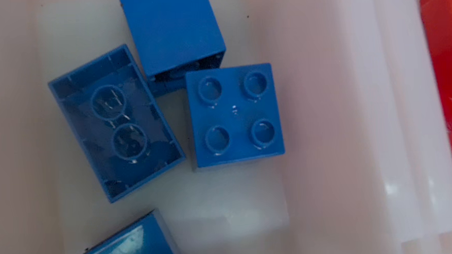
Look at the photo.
Q: Estimate the camera's range to the square blue brick near <231, 96>.
A: About 12.1 centimeters.
Q: open gripper how much for the square blue brick near <231, 96>?
A: 3.1 centimeters, roughly.
